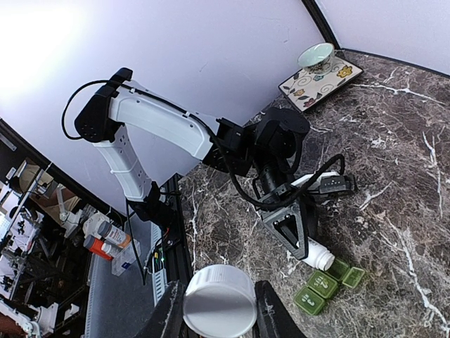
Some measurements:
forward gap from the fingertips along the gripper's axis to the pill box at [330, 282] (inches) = 4.9
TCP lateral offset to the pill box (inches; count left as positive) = -5.9
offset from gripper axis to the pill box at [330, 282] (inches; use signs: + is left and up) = (-5.9, -6.7)
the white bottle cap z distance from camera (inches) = 3.0
